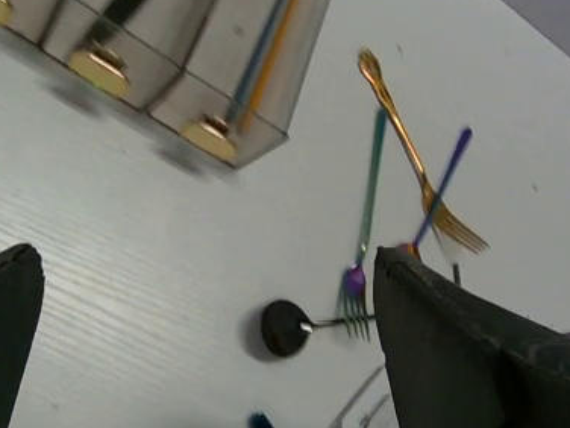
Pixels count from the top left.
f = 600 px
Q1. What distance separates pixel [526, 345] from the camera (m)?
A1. 0.089 m

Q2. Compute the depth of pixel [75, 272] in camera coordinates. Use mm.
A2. 345 mm

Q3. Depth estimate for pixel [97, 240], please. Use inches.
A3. 14.1 in

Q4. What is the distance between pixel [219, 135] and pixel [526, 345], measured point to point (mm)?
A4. 304 mm

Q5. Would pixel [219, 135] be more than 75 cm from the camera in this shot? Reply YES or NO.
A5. NO

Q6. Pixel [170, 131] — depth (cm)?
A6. 40.5 cm

